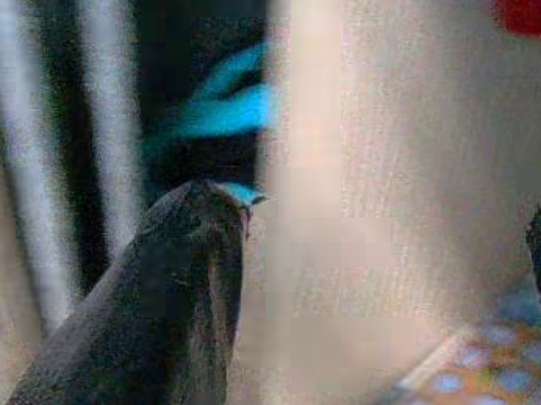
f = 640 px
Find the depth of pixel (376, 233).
43.0 centimeters
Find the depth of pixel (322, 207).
39.0 centimeters
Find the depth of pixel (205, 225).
8.2 centimeters
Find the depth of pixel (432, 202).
43.6 centimeters
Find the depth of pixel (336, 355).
49.6 centimeters
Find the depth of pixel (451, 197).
44.3 centimeters
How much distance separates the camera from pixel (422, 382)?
54.8 centimeters
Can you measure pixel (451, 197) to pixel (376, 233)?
6.3 centimeters
